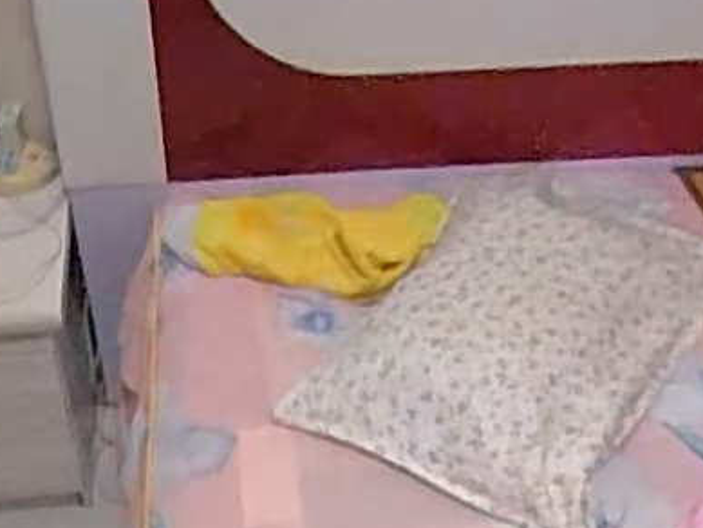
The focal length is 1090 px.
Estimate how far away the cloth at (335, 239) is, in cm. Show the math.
Edge pixels: (189, 234), (436, 241)
Real size ~ 32.0 cm
Size in the image = sqrt((436 - 189)**2 + (241 - 234)**2) = 247 px
Depth = focal length * real size / size in the image = 1090 * 32.0 / 247 = 141.2 cm
